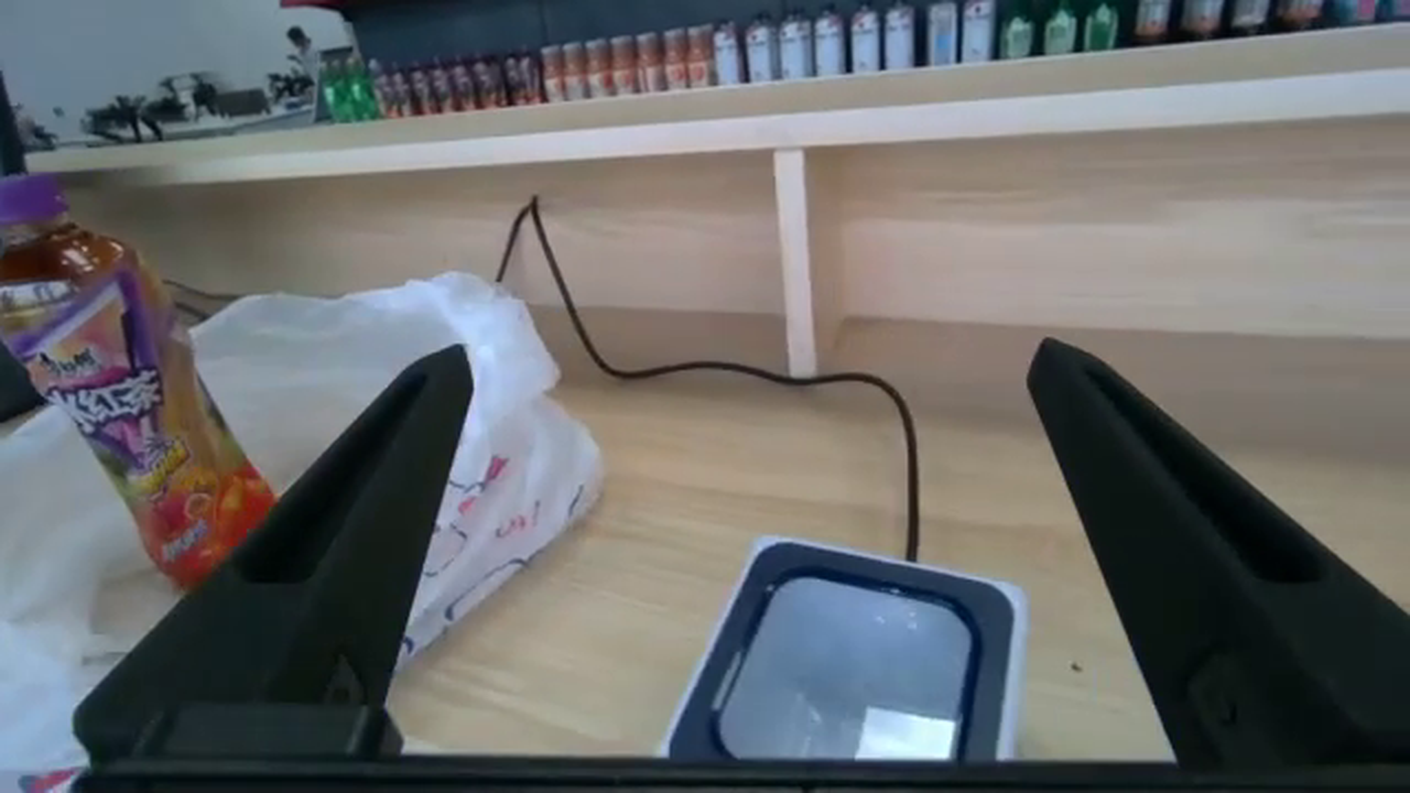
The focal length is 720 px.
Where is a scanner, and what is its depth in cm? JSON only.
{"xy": [849, 675], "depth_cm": 21.4}
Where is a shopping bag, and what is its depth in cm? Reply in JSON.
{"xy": [516, 450], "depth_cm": 34.8}
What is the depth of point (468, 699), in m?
0.30
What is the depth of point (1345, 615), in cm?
7.0
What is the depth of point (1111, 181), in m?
0.44
